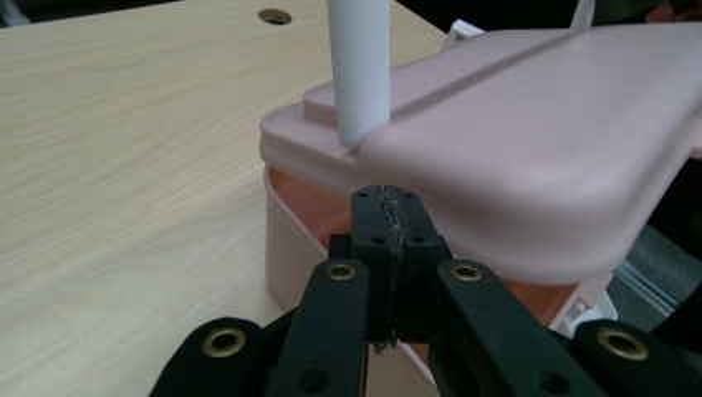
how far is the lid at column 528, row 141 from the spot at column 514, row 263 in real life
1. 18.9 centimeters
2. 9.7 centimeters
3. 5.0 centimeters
3

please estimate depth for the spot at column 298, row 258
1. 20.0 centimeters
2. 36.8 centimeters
1

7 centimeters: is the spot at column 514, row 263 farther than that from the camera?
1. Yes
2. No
1

